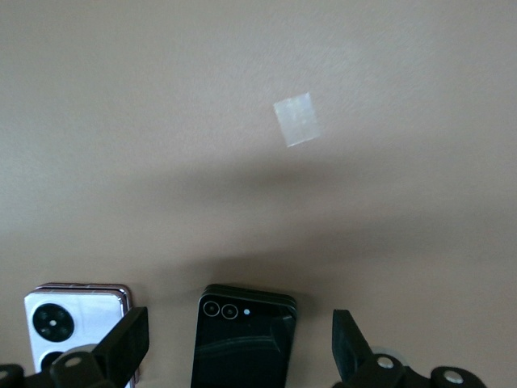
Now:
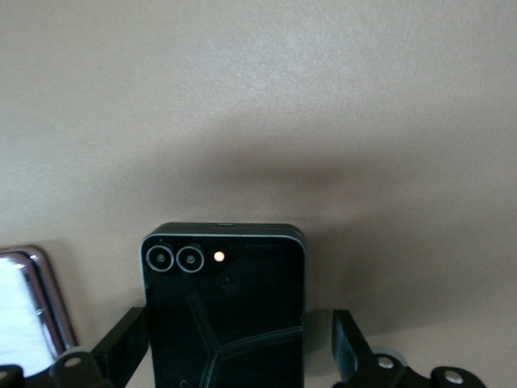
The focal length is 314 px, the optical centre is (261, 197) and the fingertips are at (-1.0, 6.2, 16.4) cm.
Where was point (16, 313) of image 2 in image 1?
[104, 327]
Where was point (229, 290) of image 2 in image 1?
[249, 331]
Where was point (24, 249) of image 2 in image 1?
[118, 287]
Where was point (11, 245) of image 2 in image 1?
[110, 283]
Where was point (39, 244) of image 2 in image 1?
[126, 284]
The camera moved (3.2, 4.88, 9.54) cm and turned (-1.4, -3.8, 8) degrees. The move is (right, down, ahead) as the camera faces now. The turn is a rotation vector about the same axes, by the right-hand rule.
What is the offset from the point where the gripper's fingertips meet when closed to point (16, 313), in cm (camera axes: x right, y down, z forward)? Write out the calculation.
Match in image 1: (104, 327)
Lens distortion: small
With the camera's turn undone = (104, 327) rotated by (1.4, 3.8, -8) degrees = (149, 333)
Parallax in x = 149 − 16 = 133 px
Pixels from centre = 149 − 261 = -112 px
Depth = (focal length × move right − pixels from centre × move ahead) / parallax = (314 × 3.2 − (-112) × 9.54) / 133 = (1004.8 − (-1068.48)) / 133 = 2073.28 / 133 = 15.6 cm
Right of the camera = (x − centre x) × depth / focal length = (16 − 261) × 15.6 / 314 = -12.2 cm
Down from the camera = (y − centre y) × depth / focal length = (313 − 197) × 15.6 / 314 = 5.8 cm
From the fingertips = (right, down, depth) − fingertips = (-12.2, 5.8, 15.6) − (-1.0, 6.2, 16.4) = (-11.2, -0.4, -0.8) cm
Would the fingertips close on that exact spot? no
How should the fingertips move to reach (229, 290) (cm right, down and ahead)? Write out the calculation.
Match in image 1: (249, 331)
Lens distortion: small
With the camera's turn undone = (249, 331) rotated by (1.4, 3.8, -8) degrees = (288, 321)
Parallax in x = 288 − 229 = 59 px
Pixels from centre = 288 − 261 = 27 px
Depth = (focal length × move right − pixels from centre × move ahead) / parallax = (314 × 3.2 − 27 × 9.54) / 59 = (1004.8 − 257.58) / 59 = 747.22 / 59 = 12.7 cm
Right of the camera = (x − centre x) × depth / focal length = (229 − 261) × 12.7 / 314 = -1.3 cm
Down from the camera = (y − centre y) × depth / focal length = (290 − 197) × 12.7 / 314 = 3.8 cm
From the fingertips = (right, down, depth) − fingertips = (-1.3, 3.8, 12.7) − (-1.0, 6.2, 16.4) = (-0.3, -2.4, -3.7) cm
Would the fingertips close on that exact spot? no
